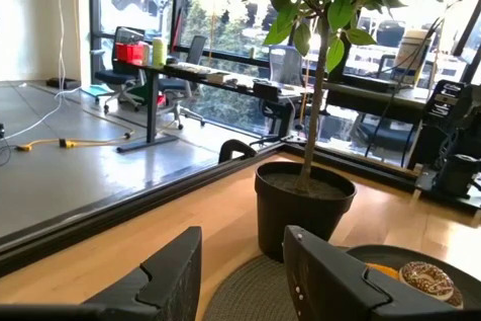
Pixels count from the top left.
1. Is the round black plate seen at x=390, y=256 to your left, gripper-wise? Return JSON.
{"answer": false}
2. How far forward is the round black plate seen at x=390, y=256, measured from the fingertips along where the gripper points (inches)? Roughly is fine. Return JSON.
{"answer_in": 10}
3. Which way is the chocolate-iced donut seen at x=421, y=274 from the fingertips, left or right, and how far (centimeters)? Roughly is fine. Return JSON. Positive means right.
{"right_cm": 21}
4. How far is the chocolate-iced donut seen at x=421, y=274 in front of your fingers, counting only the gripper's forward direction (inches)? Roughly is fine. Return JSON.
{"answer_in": 8}
